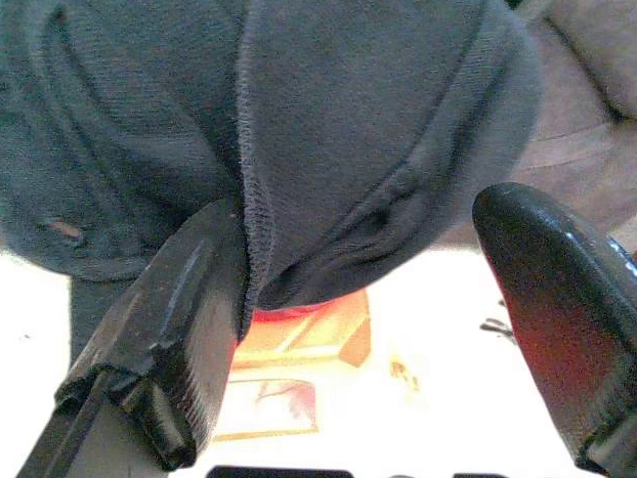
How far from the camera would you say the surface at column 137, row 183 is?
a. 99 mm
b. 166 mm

a

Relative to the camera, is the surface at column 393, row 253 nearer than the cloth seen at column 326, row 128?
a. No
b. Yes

a

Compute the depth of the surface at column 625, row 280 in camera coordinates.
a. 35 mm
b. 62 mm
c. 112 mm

b

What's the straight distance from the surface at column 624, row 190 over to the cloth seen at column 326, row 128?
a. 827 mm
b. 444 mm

a

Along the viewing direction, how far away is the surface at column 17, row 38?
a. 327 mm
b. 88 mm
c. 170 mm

b

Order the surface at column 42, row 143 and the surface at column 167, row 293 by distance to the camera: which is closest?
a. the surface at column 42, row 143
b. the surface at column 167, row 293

b

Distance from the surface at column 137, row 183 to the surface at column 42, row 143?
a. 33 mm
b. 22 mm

b

